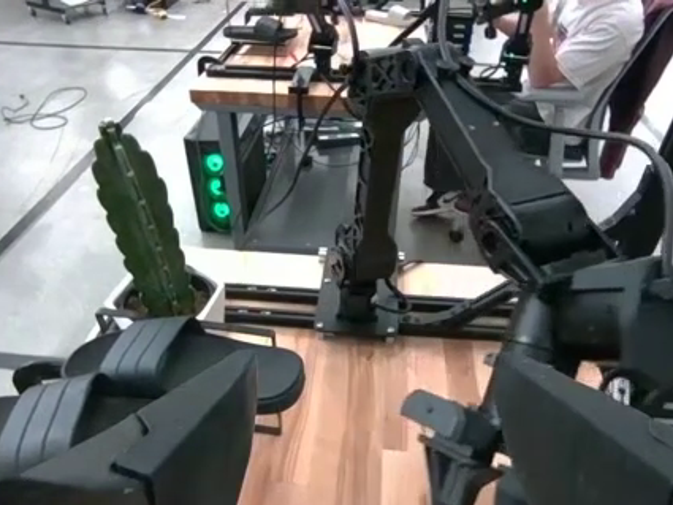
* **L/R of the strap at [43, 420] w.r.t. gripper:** Left.
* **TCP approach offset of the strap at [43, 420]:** 269 millimetres.
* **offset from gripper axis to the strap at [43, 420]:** 262 millimetres to the left and 195 millimetres down.
